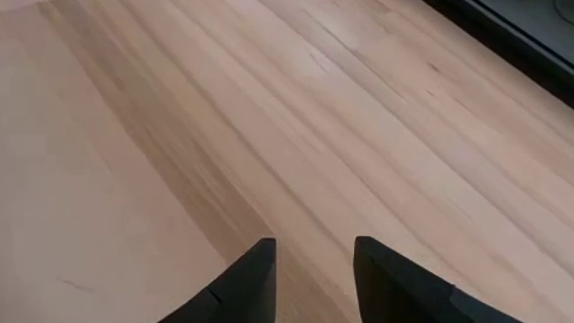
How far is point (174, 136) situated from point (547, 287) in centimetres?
21.0

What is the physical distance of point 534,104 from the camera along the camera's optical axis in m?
0.297

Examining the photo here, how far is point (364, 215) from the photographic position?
211 mm

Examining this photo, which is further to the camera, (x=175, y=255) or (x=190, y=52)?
(x=190, y=52)

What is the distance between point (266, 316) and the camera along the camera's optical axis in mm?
77

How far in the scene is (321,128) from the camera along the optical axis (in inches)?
9.59

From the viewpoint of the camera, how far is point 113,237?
0.179 m

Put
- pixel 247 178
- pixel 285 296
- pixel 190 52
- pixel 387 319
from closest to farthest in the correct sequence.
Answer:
pixel 387 319 → pixel 285 296 → pixel 247 178 → pixel 190 52

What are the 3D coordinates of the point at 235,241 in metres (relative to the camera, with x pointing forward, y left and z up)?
(0.189, 0.024, -0.038)

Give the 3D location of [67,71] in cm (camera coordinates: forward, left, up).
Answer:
(23.5, 12.8, 5.2)

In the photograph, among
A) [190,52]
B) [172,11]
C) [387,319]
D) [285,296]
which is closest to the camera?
[387,319]

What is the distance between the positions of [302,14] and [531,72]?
7.13 inches

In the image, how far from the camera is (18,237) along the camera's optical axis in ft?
0.563

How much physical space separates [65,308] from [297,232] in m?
0.105

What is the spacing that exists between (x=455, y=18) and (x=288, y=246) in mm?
261

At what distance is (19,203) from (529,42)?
1.161 feet

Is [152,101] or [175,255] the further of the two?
[152,101]

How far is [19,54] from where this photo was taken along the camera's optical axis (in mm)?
237

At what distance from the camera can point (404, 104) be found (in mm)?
270

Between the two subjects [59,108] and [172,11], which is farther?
[172,11]

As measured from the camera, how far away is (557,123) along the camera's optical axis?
0.946ft

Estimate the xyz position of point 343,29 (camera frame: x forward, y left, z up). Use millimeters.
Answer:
(310, -42, 99)
